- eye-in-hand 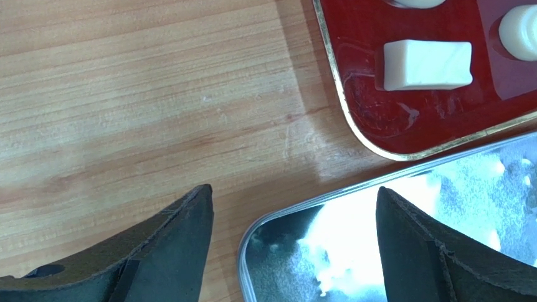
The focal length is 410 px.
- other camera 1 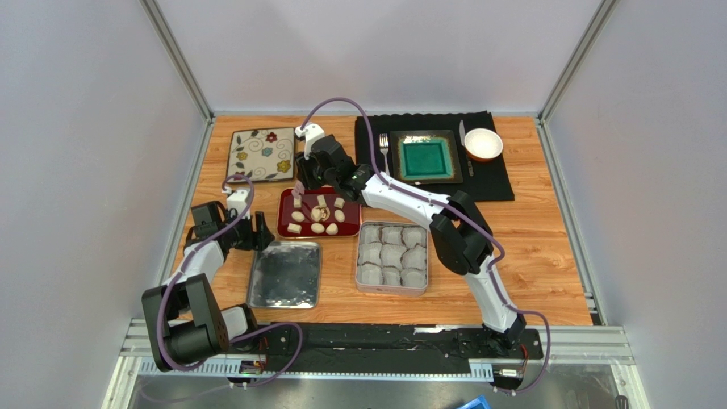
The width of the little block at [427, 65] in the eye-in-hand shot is 2.0cm.
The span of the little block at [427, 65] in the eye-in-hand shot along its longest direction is 3.8cm.
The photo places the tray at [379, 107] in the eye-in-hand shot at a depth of 18.1cm.
